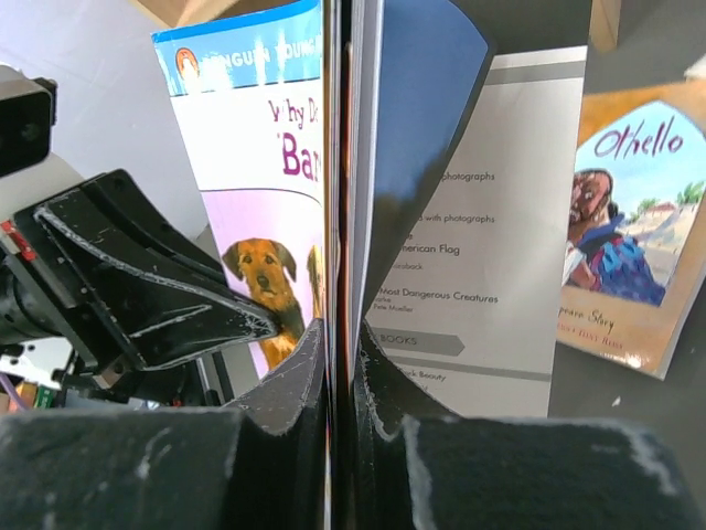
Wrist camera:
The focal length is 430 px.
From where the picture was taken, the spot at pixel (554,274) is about 167 millimetres away.
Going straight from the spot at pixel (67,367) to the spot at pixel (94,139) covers 363 millimetres.
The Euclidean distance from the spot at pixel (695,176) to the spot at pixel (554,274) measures 179 millimetres.
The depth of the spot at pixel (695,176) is 267 millimetres.
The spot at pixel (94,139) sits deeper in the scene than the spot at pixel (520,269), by 478 millimetres.
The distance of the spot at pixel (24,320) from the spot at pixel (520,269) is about 261 millimetres.
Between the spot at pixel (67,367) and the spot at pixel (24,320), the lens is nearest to the spot at pixel (24,320).
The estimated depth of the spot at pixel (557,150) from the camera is 155 millimetres.
